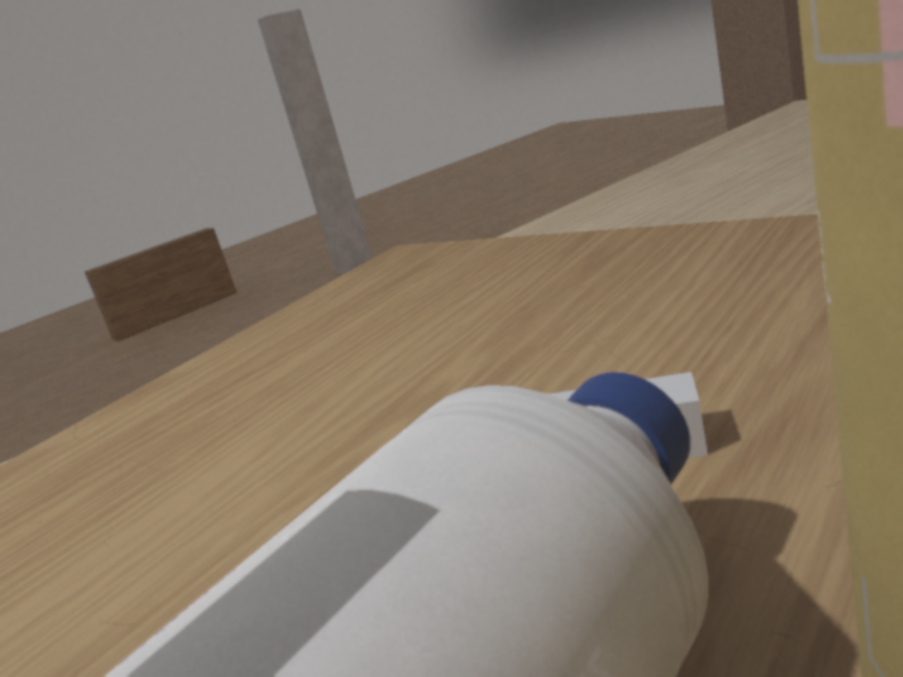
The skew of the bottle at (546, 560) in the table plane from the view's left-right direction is 55 degrees.
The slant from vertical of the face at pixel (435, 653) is 51 degrees.
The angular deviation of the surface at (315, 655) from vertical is 71 degrees.
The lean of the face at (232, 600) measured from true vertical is 80 degrees.
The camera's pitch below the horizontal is 20 degrees.
